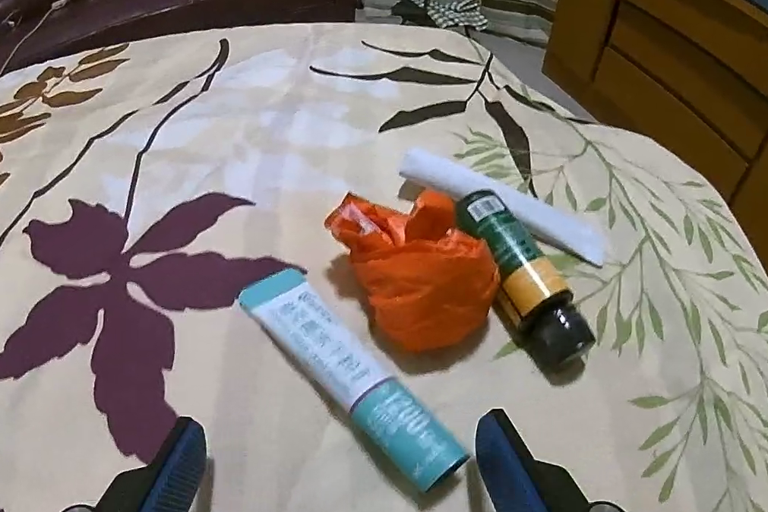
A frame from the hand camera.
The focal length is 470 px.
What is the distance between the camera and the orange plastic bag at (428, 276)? Roughly 0.132 m.
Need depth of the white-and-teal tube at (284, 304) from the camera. Roughly 0.151 m.
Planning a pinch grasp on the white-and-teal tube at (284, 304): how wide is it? Roughly 0.017 m.
